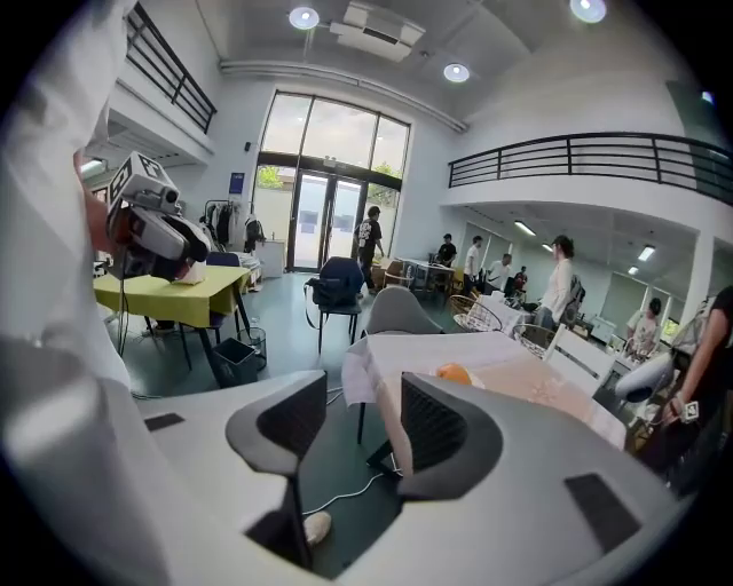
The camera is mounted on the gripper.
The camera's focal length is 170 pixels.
<question>Report the point-to-point distance between the food @ [454, 373] and the spot at [316, 240]. Give it in m.</question>
<answer>4.14</answer>
<question>Using depth, how far is the spot at [404, 218] from the spot at [346, 261] (m)?</question>
<answer>3.05</answer>
<question>How distant is the spot at [321, 291] from the spot at [370, 200] (m)?</question>
<answer>3.44</answer>
<question>Estimate the camera's range to the food @ [454, 373]. Give it in m.</question>
<answer>0.34</answer>
<question>Estimate depth: the spot at [276, 161]. Give it in m.</question>
<answer>3.06</answer>
<question>camera to the spot at [321, 291] distance pls
Give it in m.</question>
<answer>1.53</answer>
